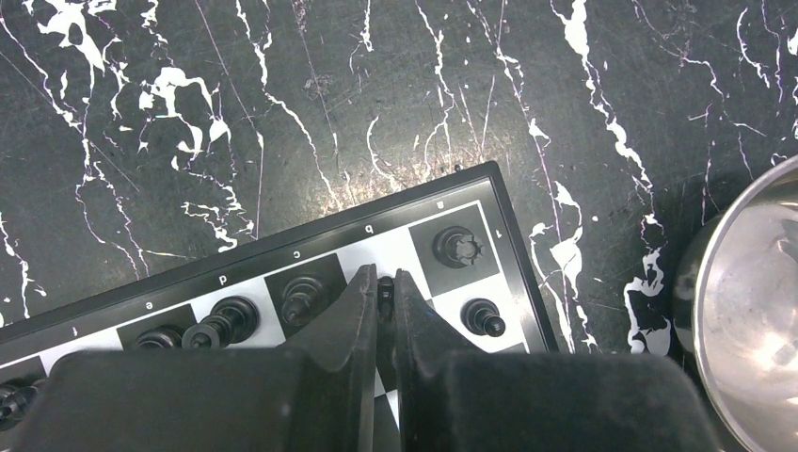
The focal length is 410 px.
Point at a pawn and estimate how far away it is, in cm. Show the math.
Location: (481, 315)
Opposite edges: (462, 317), (500, 317)
Span in pixels = 500 - 462 = 38 px
Actual span ≈ 1.6 cm
Depth = focal length · actual span / span in pixels = 410 · 1.6 / 38 = 17.3 cm
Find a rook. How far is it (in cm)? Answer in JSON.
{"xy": [458, 248], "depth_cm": 17.0}
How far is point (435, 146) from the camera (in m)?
0.190
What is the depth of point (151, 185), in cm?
18.2
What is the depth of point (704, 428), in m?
0.030
